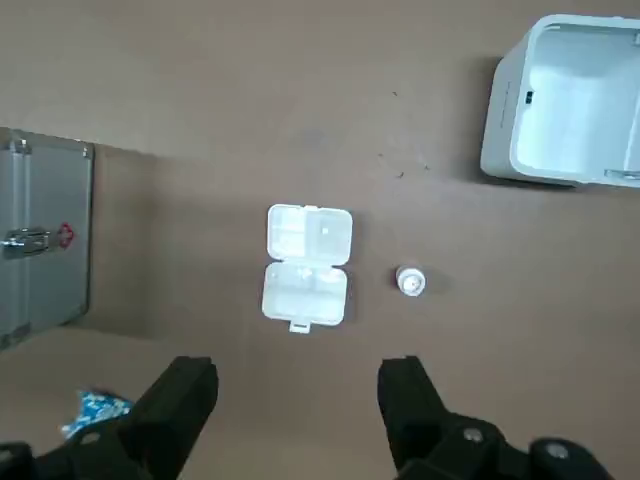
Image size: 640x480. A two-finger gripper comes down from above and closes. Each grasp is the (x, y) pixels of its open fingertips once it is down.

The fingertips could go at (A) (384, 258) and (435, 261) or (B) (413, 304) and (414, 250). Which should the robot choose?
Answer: B

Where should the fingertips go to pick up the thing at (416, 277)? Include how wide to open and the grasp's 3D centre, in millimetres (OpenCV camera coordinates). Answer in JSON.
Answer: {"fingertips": [[388, 277], [429, 277]], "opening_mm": 51, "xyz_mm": [110, 43, 496]}

